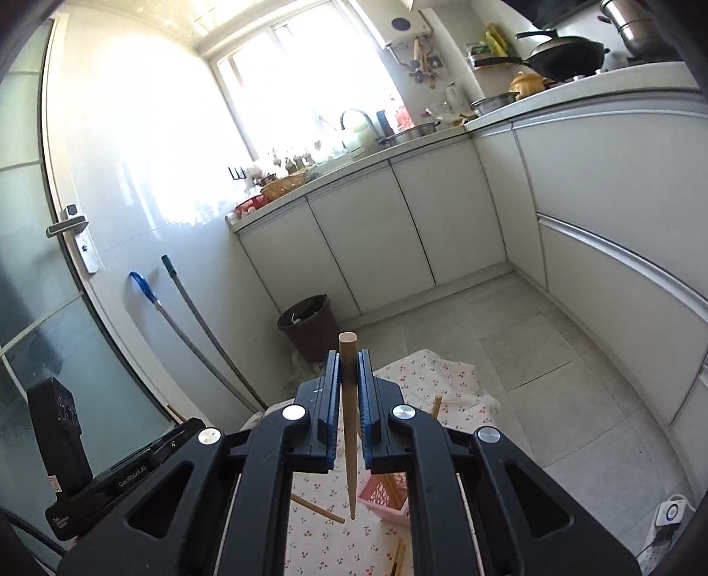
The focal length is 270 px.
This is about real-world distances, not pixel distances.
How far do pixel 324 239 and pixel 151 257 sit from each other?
2.482 feet

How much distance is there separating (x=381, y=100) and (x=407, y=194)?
85.0 cm

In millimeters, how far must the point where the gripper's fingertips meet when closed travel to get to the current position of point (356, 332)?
1319

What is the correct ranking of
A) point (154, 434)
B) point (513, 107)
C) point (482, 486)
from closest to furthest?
point (482, 486)
point (154, 434)
point (513, 107)

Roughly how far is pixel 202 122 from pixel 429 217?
1367mm

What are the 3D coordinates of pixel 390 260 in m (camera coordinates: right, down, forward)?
(0.194, -0.153, 1.260)

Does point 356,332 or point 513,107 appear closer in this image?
point 513,107

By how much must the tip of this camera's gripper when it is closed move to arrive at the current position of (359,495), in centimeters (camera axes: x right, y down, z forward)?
(1.3, 24.0, 17.0)

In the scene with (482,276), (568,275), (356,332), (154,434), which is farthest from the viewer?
(356,332)

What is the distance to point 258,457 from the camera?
5.8 cm

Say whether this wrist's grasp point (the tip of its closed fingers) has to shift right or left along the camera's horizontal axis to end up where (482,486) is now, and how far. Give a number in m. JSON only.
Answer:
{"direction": "right", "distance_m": 0.033}

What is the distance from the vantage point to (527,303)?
0.998 m

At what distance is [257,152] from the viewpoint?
1.676 metres

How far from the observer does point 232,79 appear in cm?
143.4

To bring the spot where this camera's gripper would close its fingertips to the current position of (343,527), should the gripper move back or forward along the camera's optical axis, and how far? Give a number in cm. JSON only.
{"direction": "forward", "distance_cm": 20.6}

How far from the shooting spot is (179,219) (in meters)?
0.888

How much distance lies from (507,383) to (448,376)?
324 mm

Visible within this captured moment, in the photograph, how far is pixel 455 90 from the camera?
1.190 meters

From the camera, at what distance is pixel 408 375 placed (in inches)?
24.18

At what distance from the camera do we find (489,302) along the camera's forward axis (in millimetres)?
1136

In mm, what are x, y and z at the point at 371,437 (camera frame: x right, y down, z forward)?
(6, 41, 71)

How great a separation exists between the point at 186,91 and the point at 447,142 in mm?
1474

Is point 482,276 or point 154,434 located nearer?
point 154,434

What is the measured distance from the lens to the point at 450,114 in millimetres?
1203

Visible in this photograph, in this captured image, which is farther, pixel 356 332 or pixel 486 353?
pixel 356 332

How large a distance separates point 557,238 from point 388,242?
73.8 cm

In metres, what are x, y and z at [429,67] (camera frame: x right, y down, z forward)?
(0.505, -1.415, 1.218)
